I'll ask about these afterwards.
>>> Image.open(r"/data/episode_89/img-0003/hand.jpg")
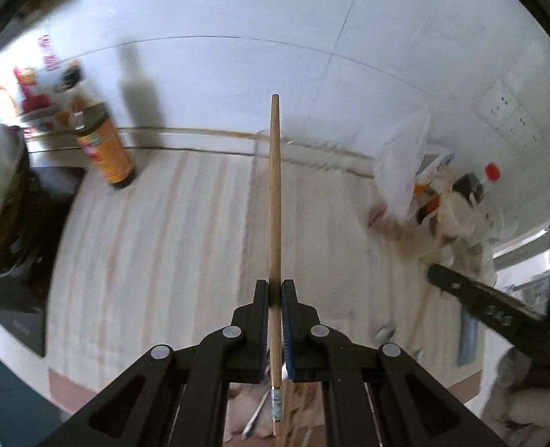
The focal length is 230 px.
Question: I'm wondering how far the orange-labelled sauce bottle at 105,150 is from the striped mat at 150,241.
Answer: 16.5 centimetres

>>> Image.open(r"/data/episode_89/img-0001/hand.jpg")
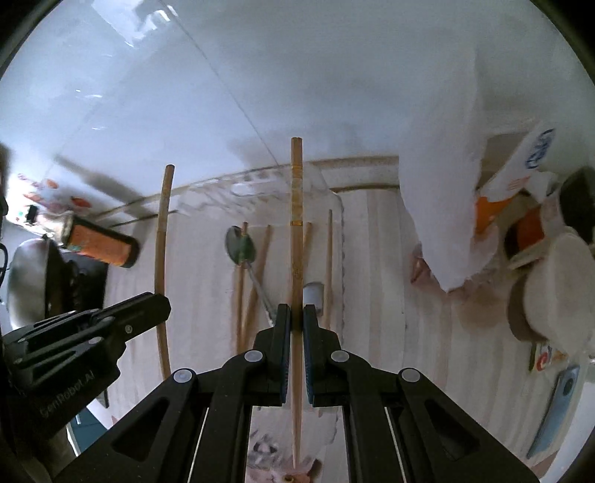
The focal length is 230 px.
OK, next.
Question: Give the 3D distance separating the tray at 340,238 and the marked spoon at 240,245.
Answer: 12.0 centimetres

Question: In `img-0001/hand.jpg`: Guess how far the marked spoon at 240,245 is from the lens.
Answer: 27.5 centimetres

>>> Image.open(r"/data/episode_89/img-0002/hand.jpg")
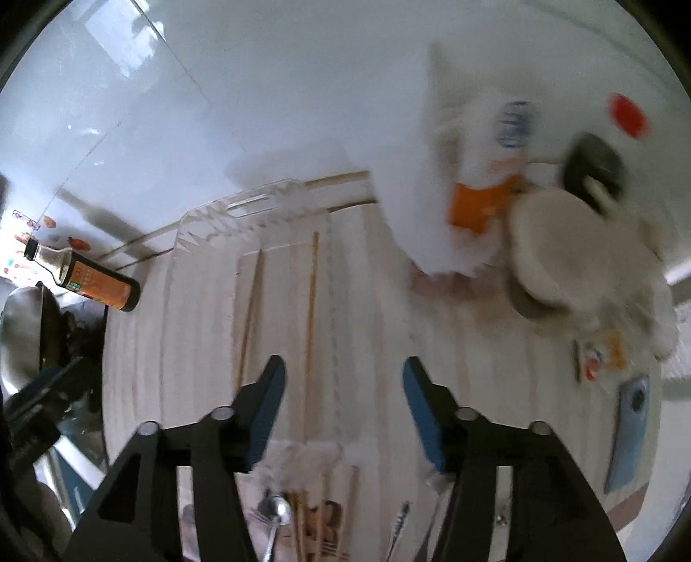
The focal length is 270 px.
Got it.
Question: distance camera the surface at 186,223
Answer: 31.2 centimetres

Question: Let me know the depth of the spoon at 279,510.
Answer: 23.4 centimetres

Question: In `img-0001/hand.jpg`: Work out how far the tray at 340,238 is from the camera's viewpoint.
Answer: 26.2 centimetres

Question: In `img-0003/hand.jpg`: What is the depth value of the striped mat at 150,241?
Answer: 33.6 centimetres

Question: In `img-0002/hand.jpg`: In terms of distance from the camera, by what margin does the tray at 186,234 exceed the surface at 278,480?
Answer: 8.1 centimetres

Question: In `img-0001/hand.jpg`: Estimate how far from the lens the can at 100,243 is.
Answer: 27.9 centimetres

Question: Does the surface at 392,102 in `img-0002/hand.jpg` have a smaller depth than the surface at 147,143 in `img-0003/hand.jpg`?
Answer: yes

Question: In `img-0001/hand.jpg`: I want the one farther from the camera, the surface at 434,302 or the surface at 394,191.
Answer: the surface at 394,191

